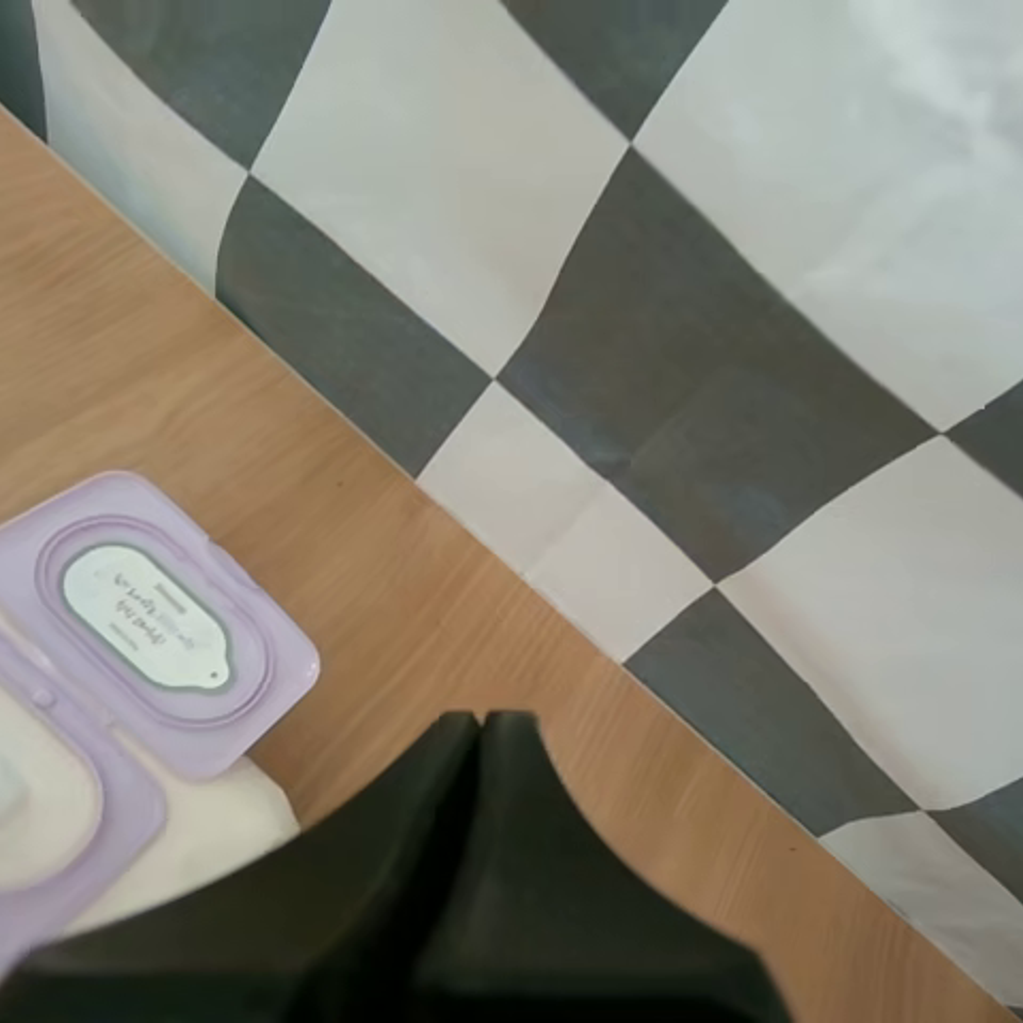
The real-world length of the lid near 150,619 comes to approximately 4.3 inches.
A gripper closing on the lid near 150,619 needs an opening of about 2.6 inches.
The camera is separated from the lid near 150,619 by 11.3 inches.
